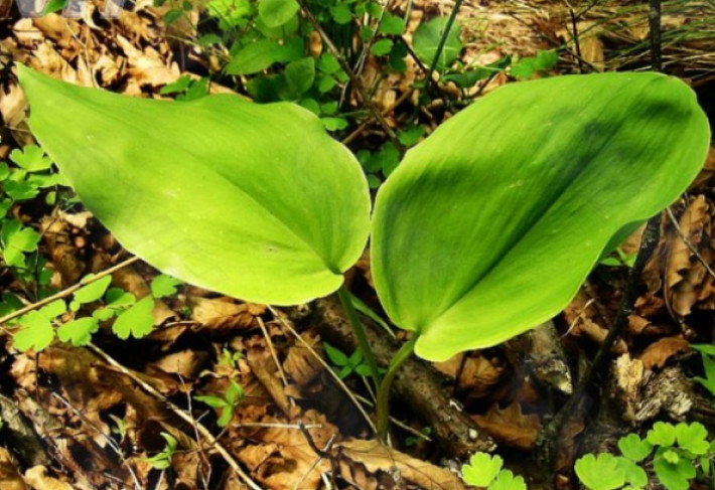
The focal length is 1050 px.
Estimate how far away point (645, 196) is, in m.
0.370
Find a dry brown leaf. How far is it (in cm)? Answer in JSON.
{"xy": [224, 313], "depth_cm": 51.5}
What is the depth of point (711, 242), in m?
0.535
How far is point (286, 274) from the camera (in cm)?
39.8
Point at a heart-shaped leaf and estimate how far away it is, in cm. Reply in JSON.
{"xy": [211, 187], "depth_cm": 39.6}
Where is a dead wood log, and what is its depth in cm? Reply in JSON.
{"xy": [409, 382], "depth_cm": 47.9}
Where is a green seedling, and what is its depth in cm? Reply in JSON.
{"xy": [225, 402], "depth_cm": 47.7}
